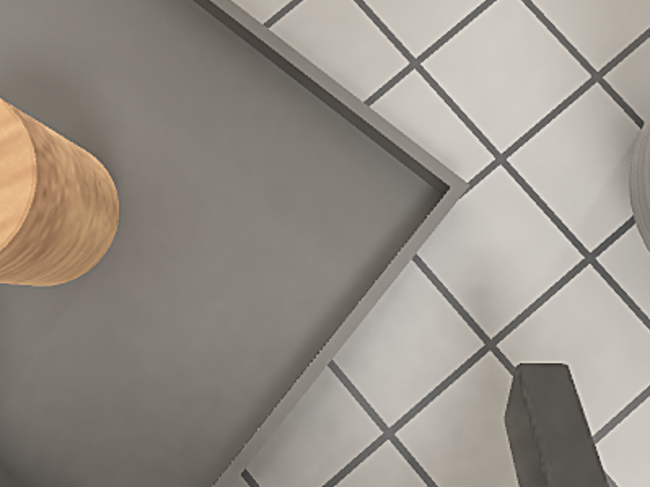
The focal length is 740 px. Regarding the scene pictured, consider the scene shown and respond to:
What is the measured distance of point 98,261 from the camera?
0.156 m

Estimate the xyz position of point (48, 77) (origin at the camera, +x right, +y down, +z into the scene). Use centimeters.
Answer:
(-6.1, -3.6, 16.1)

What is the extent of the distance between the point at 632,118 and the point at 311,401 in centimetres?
9.2

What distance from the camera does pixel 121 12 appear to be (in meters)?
0.162

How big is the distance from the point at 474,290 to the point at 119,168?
8.0 cm

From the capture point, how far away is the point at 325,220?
0.513 feet

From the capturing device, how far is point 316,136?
158 millimetres

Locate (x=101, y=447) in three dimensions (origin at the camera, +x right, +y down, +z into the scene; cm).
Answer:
(-4.6, 4.2, 15.3)

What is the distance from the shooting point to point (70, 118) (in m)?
0.160

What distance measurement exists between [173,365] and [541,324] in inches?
3.05

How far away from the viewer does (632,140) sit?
0.524ft

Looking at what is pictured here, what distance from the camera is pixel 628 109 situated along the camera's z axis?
16.0 cm

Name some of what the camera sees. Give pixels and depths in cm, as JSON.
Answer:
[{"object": "tray", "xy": [189, 162], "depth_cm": 15.8}]

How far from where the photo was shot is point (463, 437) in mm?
155
